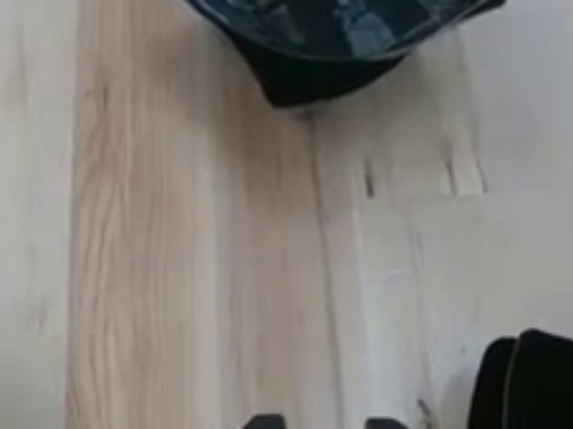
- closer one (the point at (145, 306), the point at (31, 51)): the point at (145, 306)
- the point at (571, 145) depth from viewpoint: 0.280 metres
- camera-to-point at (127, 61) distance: 0.280 metres
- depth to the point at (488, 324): 0.247 metres
